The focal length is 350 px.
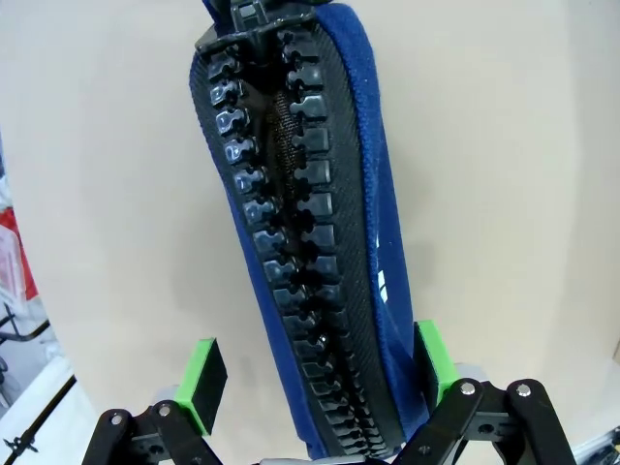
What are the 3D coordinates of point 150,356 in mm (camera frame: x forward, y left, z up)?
(219, 112, -82)

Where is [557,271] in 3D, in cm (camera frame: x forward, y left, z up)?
(20.0, -17.0, -2.3)

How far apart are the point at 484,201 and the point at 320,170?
5.41 inches

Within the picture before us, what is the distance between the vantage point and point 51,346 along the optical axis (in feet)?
4.32

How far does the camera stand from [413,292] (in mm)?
203

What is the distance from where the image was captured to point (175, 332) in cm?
21.2

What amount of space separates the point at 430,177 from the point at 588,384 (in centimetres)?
26.9

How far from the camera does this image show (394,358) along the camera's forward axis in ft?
0.35

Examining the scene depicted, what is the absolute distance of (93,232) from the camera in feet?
0.63

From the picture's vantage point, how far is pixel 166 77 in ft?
0.54

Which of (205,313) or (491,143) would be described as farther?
(205,313)

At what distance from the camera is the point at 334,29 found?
8.4 cm

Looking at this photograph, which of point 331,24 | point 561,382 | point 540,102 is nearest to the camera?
point 331,24

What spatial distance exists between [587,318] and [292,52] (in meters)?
0.28

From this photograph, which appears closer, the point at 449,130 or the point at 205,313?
the point at 449,130

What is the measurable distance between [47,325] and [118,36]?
62.24 inches

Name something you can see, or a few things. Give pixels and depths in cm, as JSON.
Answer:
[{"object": "navy pouch", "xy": [358, 194], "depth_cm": 9.1}]

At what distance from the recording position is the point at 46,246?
0.635ft
